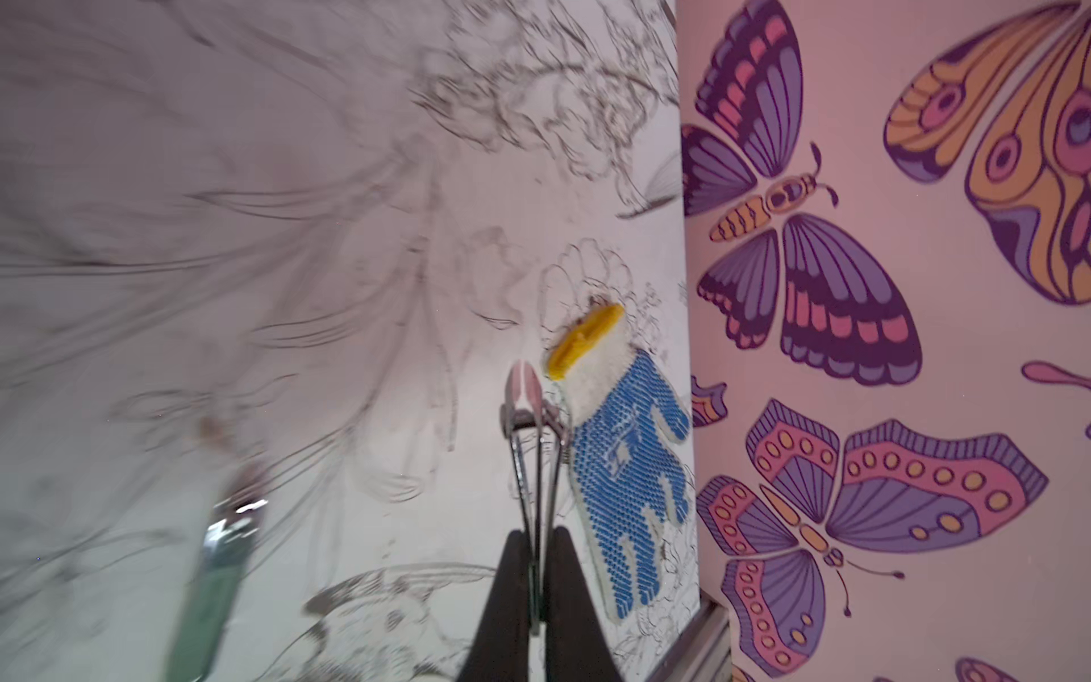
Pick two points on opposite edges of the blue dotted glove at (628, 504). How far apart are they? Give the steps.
Physical size: about 17.8 cm
Endpoints: (628, 613), (630, 364)
Apparent size = sqrt((630 - 628)^2 + (613 - 364)^2) = 249 px
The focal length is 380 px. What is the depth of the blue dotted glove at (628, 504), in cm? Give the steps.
Depth = focal length * physical size / apparent size = 380 * 17.8 / 249 = 27.2 cm
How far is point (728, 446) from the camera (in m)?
0.386
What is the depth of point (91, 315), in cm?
10.8
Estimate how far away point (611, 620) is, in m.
0.276
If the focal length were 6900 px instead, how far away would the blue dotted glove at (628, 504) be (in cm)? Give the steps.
Depth = focal length * physical size / apparent size = 6900 * 17.8 / 249 = 493.3 cm
